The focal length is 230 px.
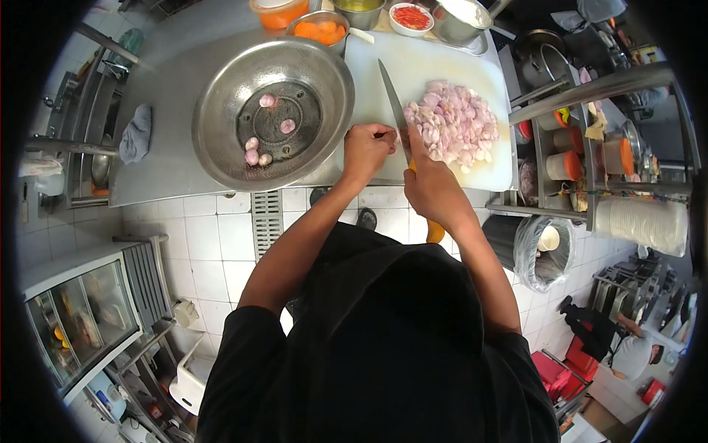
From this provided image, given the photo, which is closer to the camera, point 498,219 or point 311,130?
point 311,130

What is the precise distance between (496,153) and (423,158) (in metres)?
0.255

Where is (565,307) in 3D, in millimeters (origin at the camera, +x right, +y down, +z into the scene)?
(2089, 837, 1463)

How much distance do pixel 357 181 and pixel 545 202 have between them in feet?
3.341

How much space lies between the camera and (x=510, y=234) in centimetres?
117.9

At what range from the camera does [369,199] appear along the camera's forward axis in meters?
1.272

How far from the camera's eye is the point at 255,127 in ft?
1.284

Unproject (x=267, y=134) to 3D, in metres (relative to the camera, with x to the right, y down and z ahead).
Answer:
(-0.184, -0.180, 0.397)

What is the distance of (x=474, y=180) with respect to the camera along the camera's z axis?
16.50 inches

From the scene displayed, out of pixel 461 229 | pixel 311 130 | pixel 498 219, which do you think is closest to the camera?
pixel 461 229

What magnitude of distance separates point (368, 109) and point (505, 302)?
1.359ft

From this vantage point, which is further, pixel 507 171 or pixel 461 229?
pixel 507 171

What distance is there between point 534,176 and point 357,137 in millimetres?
1182

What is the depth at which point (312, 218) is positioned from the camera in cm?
32.6

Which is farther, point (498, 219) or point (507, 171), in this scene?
point (498, 219)

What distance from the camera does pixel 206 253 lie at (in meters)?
1.214

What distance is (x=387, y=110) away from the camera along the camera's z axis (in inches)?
15.65

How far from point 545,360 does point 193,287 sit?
3.204 m

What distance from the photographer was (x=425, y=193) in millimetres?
278

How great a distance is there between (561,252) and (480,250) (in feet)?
4.052

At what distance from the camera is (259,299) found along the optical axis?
27.9cm

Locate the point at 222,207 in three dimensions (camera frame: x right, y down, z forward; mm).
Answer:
(-855, -110, 1208)

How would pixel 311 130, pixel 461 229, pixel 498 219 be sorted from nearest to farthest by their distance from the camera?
1. pixel 461 229
2. pixel 311 130
3. pixel 498 219
